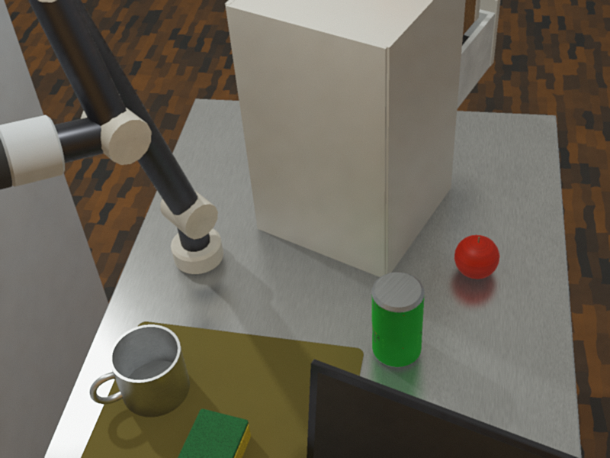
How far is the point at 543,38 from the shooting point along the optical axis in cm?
288.8

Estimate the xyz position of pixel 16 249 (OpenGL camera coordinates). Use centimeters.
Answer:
(-55.2, -3.9, -162.6)

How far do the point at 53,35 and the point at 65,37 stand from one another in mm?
12

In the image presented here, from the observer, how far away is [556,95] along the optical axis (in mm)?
2659

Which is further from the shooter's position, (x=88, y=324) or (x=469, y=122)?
(x=88, y=324)

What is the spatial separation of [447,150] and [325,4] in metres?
0.346

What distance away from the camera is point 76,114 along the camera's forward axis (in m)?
2.747

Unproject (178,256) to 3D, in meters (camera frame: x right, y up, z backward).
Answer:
(-0.187, -0.040, -1.255)

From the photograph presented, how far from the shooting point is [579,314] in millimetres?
2038

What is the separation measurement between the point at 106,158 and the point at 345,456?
180.8cm

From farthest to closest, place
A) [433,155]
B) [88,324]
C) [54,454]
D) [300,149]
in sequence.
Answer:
[88,324]
[433,155]
[300,149]
[54,454]

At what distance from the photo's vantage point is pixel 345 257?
1259mm

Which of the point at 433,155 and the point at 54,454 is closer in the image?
the point at 54,454

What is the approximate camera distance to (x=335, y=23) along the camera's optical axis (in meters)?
1.013

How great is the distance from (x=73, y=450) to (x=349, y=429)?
0.373m

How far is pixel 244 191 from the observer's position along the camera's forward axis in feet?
4.584

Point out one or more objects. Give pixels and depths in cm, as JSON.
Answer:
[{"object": "mug", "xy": [142, 363], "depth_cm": 114.9}]

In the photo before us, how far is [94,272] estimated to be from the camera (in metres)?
2.001
